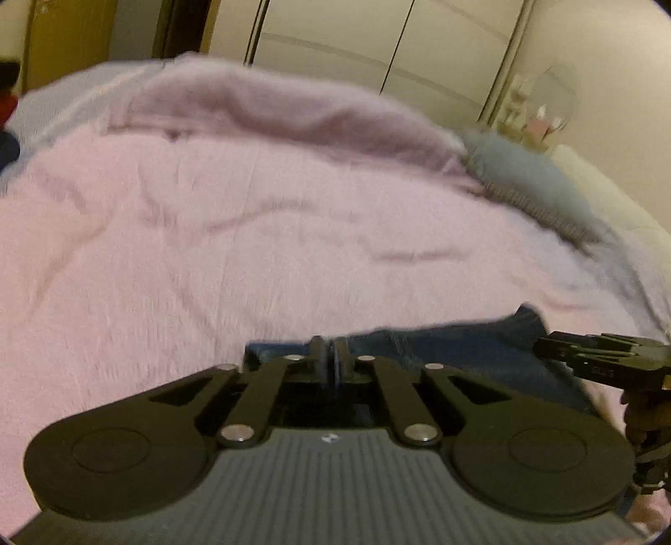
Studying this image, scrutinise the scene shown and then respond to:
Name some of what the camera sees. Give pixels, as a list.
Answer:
- jeans [440, 348]

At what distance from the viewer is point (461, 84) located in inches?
62.93

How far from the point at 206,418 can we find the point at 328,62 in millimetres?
1843

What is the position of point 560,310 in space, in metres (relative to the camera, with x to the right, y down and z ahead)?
(0.325, 0.055, 0.366)

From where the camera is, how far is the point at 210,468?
1.91 inches

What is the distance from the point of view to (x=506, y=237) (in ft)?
1.648

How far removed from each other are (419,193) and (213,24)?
60.81 inches

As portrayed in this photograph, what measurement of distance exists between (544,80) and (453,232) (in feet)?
5.584

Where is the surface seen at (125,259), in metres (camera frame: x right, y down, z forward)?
(-0.169, -0.011, 0.211)

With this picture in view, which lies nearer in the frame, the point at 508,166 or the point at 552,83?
the point at 508,166

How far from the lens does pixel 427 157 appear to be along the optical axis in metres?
0.570

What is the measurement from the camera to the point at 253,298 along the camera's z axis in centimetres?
22.5

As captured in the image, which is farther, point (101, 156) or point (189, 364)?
point (101, 156)

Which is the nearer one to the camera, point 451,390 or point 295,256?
point 451,390

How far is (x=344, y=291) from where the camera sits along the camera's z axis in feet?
0.900

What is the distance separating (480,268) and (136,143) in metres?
0.497

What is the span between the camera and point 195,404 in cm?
6.8

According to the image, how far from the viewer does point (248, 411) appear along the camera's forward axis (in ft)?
0.226
